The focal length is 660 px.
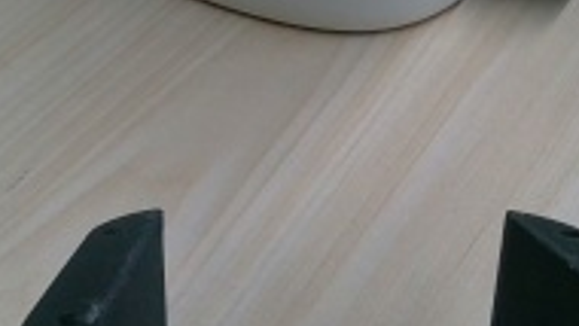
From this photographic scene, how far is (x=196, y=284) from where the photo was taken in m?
0.166

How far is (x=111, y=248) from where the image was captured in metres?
0.089

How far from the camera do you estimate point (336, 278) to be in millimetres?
166

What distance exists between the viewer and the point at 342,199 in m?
0.181

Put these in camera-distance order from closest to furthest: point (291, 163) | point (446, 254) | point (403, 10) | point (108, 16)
point (446, 254) < point (291, 163) < point (403, 10) < point (108, 16)

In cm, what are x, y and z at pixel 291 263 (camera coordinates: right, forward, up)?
(0.0, 16.9, -2.6)

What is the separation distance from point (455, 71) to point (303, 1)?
5.2cm

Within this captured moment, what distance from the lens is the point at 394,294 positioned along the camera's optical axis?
0.534ft

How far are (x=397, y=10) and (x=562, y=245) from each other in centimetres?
13.6

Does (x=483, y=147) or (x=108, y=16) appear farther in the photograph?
(x=108, y=16)

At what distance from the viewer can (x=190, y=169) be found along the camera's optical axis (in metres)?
0.190

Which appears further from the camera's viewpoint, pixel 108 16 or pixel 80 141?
pixel 108 16

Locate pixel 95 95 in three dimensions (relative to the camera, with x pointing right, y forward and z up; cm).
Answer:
(-6.1, 21.0, 2.1)

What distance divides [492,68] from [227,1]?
8.9 centimetres

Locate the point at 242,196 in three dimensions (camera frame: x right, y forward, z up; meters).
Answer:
(-0.013, 0.183, -0.009)

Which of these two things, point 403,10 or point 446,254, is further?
point 403,10

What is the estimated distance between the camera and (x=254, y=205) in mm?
181

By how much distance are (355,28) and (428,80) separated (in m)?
0.030

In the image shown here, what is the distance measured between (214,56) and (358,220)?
0.255 feet

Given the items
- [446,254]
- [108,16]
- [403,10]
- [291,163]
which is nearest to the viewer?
[446,254]

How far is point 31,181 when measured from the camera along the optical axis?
0.189 metres

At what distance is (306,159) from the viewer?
0.190 m
